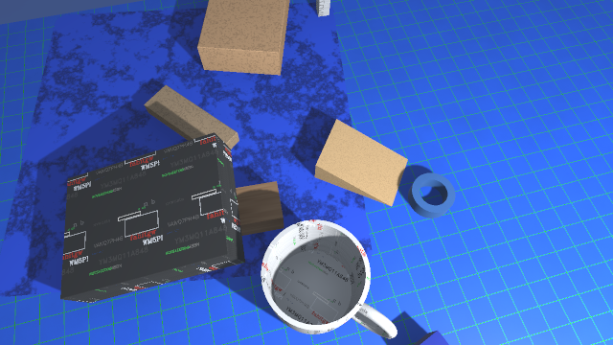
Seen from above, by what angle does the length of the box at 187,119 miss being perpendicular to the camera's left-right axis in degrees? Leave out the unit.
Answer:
56
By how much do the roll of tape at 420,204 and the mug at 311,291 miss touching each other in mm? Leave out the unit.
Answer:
103
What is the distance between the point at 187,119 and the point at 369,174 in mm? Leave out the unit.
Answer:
231
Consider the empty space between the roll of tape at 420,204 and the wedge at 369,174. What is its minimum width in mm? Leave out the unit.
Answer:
13
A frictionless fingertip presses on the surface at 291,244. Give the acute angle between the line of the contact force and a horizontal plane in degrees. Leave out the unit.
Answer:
2
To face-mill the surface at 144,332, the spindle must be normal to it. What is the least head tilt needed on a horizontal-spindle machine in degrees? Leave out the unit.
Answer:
90
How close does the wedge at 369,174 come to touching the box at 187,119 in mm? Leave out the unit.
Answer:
106
